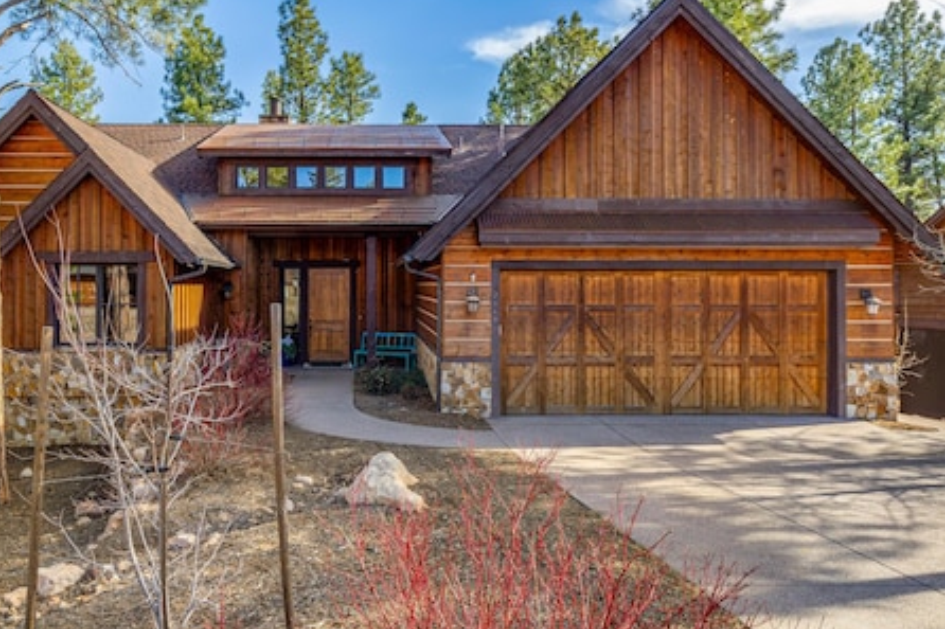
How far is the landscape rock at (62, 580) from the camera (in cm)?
474.2
